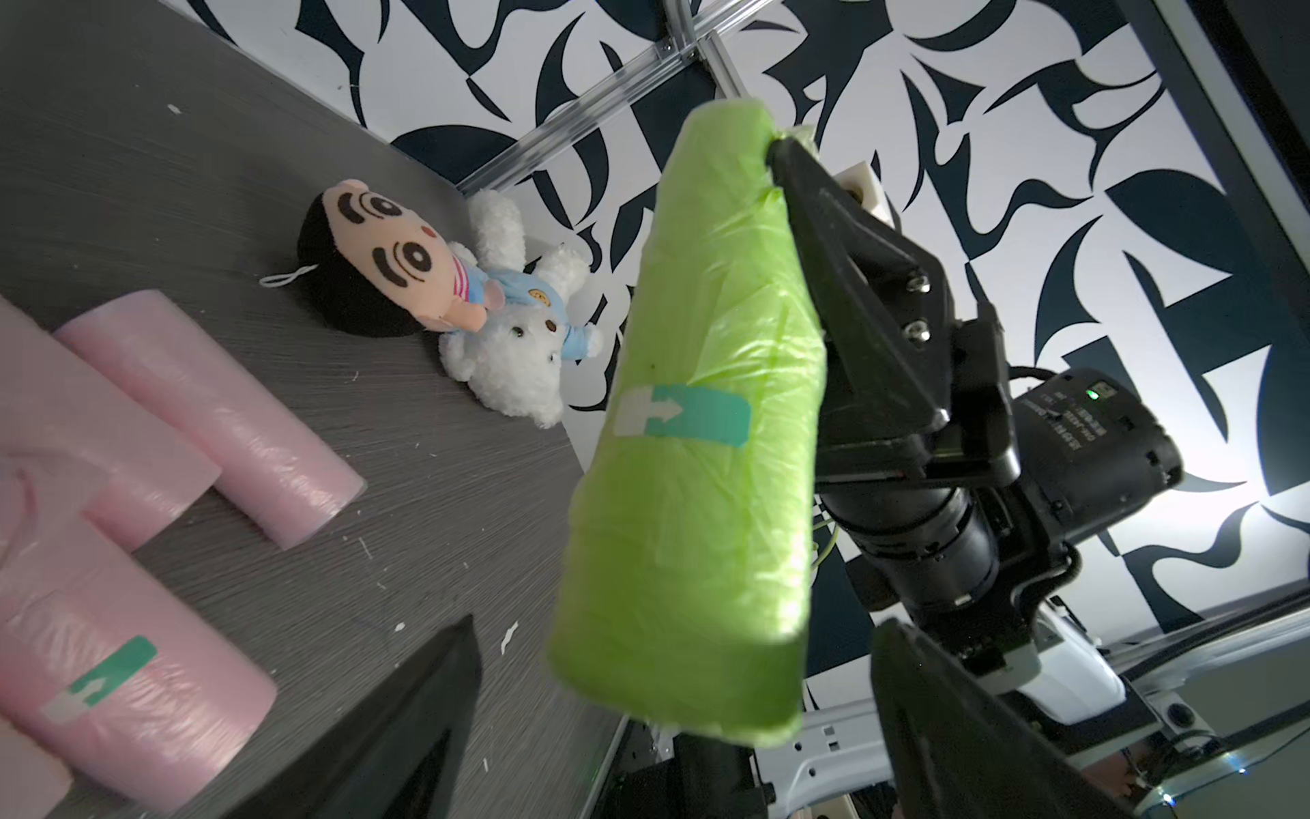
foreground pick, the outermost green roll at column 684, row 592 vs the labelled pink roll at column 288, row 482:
The outermost green roll
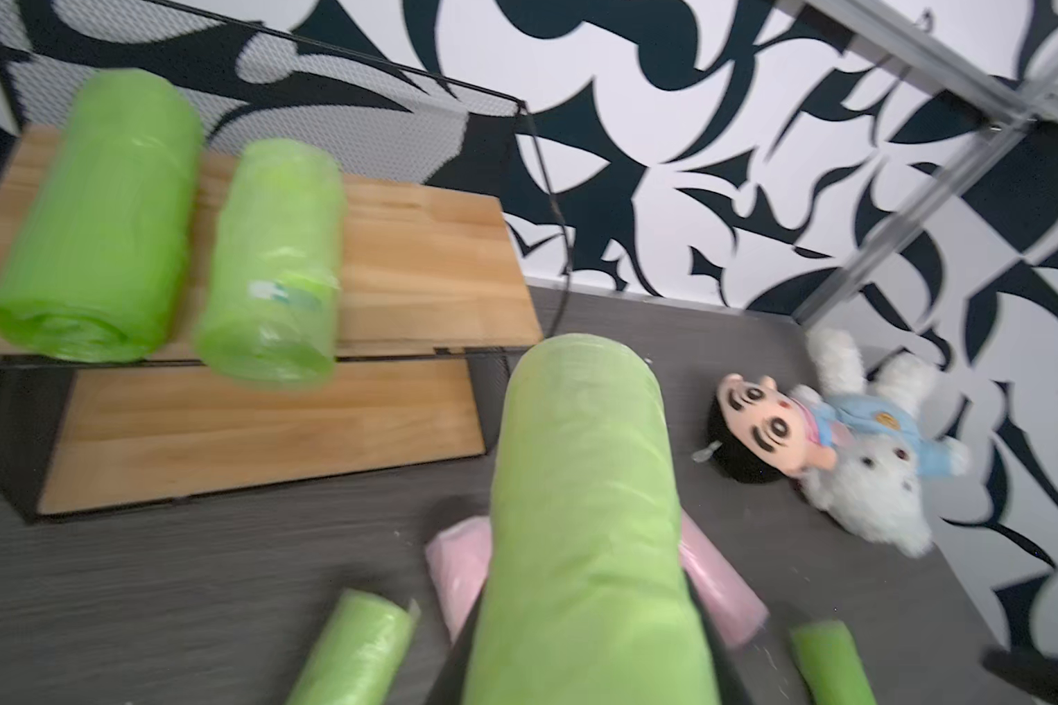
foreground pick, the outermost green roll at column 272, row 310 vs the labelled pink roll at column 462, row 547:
The outermost green roll
